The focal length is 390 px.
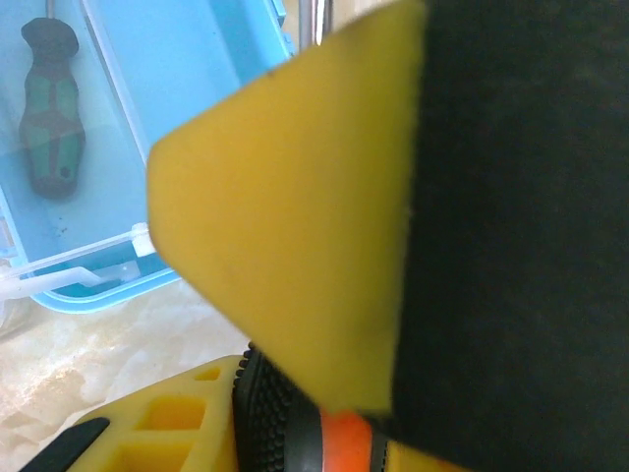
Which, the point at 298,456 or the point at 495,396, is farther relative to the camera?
the point at 298,456

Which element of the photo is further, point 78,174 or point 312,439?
point 78,174

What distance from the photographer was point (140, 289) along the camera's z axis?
165 millimetres

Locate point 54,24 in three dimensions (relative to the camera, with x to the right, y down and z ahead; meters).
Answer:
(-0.155, -0.131, 0.234)

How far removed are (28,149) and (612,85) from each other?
0.266 meters

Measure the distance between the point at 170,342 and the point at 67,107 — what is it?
0.505 ft

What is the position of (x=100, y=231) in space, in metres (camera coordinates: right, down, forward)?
(-0.122, -0.004, 0.226)

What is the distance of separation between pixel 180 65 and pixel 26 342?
19.3 centimetres

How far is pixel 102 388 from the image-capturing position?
0.213m

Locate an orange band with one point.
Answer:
(347, 445)

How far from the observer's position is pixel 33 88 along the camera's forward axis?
0.737 ft

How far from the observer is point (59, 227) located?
0.715 ft

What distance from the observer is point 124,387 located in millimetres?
218

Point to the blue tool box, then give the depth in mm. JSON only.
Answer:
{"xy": [197, 59], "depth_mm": 267}

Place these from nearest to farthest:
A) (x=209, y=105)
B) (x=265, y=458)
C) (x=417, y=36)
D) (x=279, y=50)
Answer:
(x=417, y=36) → (x=265, y=458) → (x=279, y=50) → (x=209, y=105)

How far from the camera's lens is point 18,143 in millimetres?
217

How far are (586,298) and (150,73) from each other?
0.917 feet

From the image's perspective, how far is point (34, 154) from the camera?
0.219 metres

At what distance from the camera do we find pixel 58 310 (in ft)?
0.502
